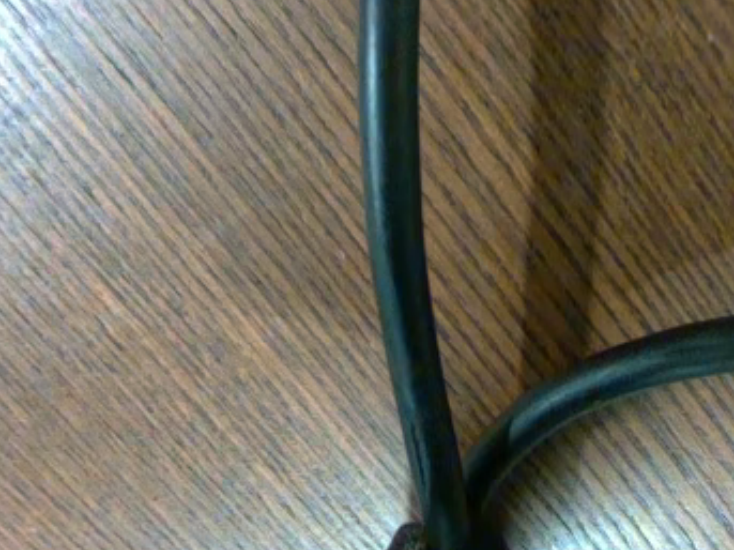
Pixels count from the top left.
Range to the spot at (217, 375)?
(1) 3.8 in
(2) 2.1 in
(1) 3.8 in
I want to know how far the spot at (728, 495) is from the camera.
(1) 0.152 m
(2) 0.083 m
(2) 0.083 m
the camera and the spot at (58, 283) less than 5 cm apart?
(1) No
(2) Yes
(1) No
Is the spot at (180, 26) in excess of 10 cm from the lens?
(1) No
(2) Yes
(1) No
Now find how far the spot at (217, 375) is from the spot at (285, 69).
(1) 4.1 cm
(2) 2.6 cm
(1) 4.1 cm
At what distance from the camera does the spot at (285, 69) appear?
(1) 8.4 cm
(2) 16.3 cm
(1) 8.4 cm
